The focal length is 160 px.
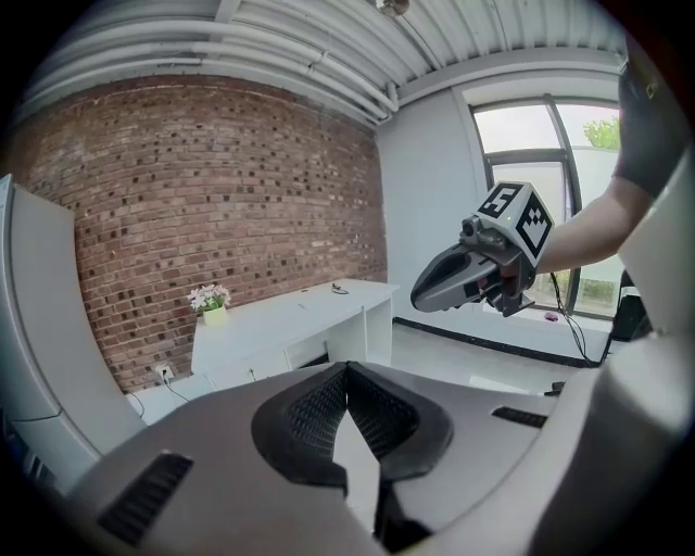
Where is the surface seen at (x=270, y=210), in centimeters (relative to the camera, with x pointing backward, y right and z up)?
(-107.3, -55.5, 50.2)

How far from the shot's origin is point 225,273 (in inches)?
36.25

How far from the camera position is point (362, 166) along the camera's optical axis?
163.0 centimetres

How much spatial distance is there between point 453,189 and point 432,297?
179.2 cm

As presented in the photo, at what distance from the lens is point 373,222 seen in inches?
72.09

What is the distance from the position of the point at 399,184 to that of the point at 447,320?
5.555 ft

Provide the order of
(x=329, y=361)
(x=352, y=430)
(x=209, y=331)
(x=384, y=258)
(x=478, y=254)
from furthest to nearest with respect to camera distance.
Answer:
(x=384, y=258), (x=329, y=361), (x=352, y=430), (x=209, y=331), (x=478, y=254)

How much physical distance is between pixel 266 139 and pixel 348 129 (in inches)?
38.59

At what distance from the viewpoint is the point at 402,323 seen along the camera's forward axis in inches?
82.16

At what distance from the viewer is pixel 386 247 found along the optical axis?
6.693 feet

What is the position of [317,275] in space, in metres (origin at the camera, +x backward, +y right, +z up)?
(-1.408, -0.262, 0.037)

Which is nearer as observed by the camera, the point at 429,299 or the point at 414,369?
the point at 429,299

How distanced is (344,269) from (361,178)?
1026 millimetres

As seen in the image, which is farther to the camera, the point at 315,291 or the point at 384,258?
the point at 384,258

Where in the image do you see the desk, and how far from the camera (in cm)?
(292,316), 78.7 cm

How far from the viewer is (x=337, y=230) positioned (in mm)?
1501

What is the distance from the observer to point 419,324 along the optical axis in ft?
6.323

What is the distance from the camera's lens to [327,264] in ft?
4.810
